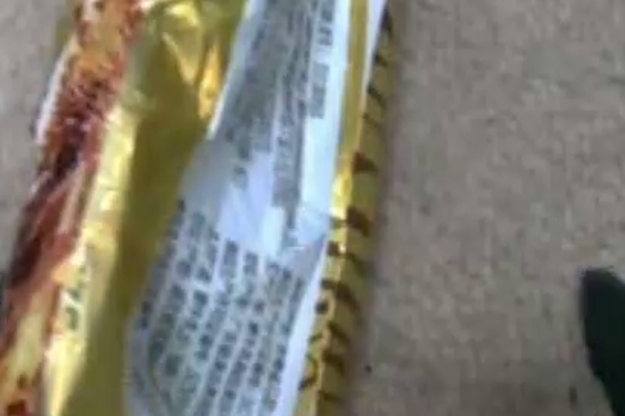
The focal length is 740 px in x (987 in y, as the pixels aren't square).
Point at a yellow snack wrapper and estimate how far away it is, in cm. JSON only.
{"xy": [183, 294], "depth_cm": 9.5}
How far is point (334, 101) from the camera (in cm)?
11.1
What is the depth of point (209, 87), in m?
0.100
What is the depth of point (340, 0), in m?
0.114
